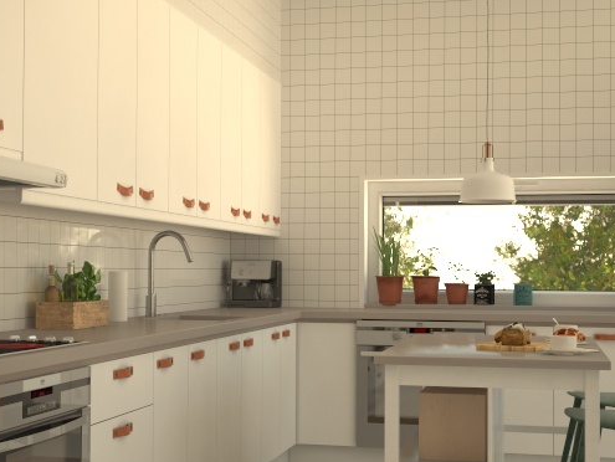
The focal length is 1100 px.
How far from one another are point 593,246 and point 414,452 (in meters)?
2.97

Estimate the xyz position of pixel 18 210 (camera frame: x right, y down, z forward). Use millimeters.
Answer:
(-1094, -77, 4123)

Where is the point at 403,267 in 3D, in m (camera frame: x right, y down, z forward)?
(0.60, 0.23, 6.93)

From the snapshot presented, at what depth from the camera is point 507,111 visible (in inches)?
262

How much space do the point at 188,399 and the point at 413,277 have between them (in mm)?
2677

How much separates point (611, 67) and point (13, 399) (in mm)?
4694

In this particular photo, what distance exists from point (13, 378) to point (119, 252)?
7.37 feet

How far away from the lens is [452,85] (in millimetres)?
6730

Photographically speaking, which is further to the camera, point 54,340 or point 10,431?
point 54,340

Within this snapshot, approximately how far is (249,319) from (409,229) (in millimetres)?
2041

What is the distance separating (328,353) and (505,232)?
1400 mm

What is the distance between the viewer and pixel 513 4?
668 centimetres

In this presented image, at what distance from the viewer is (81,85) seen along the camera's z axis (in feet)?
12.8

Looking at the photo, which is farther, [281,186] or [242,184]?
[281,186]

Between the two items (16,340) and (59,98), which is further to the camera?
(59,98)

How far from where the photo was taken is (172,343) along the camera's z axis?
4.19 metres

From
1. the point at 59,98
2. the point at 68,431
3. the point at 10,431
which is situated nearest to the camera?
the point at 10,431

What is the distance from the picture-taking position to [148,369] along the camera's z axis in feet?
12.8

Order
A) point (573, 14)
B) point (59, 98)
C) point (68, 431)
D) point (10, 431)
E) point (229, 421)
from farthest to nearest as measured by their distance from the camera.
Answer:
point (573, 14) > point (229, 421) > point (59, 98) > point (68, 431) > point (10, 431)

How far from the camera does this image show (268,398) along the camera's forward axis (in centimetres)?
566

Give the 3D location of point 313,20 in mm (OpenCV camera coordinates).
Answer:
(37, -1317, 6923)

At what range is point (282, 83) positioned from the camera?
22.8ft

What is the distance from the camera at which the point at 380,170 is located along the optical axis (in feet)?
22.3
